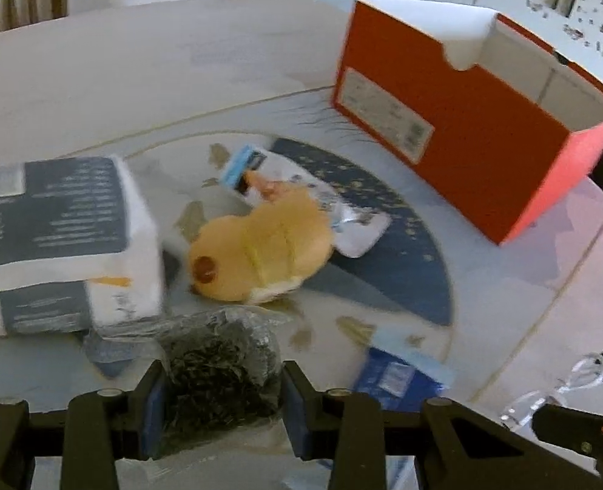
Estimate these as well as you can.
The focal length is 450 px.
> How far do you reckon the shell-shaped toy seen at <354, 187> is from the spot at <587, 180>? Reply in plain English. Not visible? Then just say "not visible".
not visible
> At which pixel can you see a white paper pack, and how far away, in cm? Not visible? Then just say "not visible".
<41, 253>, 19.2 centimetres
> How far does the spot at <173, 31> lie from the point of view of this shot? Reply in plain English.
The camera is 48.4 centimetres from the spot at <173, 31>.
